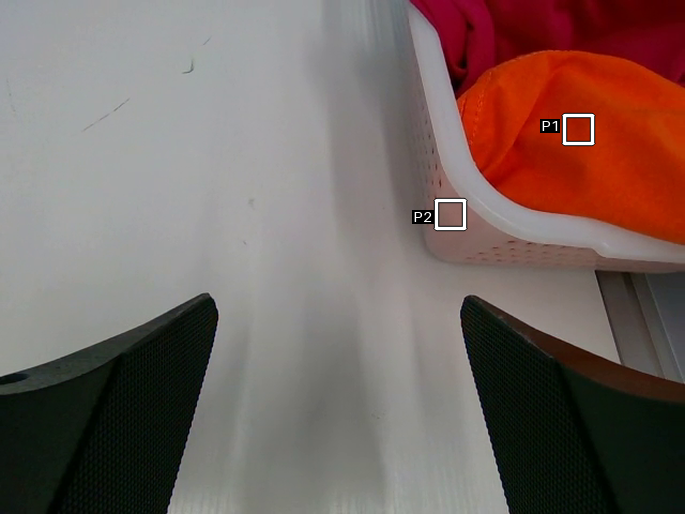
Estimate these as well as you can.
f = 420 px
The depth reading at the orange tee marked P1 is 17 centimeters.
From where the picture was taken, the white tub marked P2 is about 21 centimeters away.
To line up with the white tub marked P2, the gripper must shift right.
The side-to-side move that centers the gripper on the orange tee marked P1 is 10 centimeters right.
